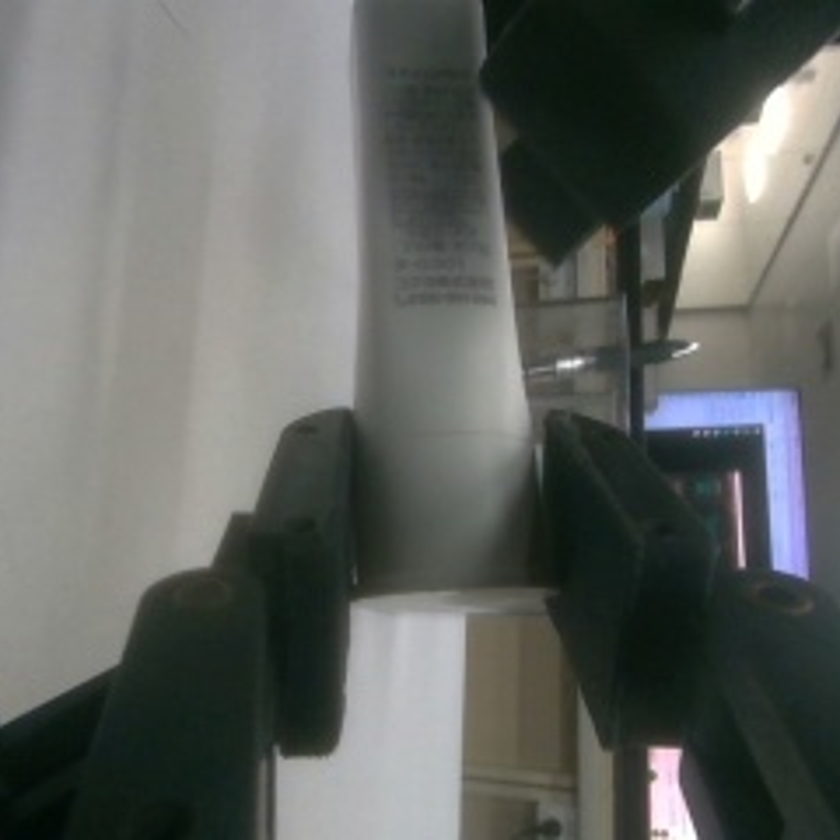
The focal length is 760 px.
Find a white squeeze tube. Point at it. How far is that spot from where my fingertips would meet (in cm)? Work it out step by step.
Where the fingertips would meet: pixel (439, 479), depth: about 11.2 cm
White squeeze tube: pixel (446, 453), depth: about 8.1 cm
Forward = object depth - fingertip depth = 8.1 - 11.2 = -3.1 cm
Right of the fingertips: about -0.2 cm
Down from the fingertips: about -0.5 cm
Straight-line distance = sqrt(forward^2 + right^2 + down^2) = sqrt((-3.1)^2 + (-0.2)^2 + (-0.5)^2) = 3.1 cm
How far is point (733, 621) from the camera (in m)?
0.061
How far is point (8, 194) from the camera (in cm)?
12.4
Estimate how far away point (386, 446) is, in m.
0.083
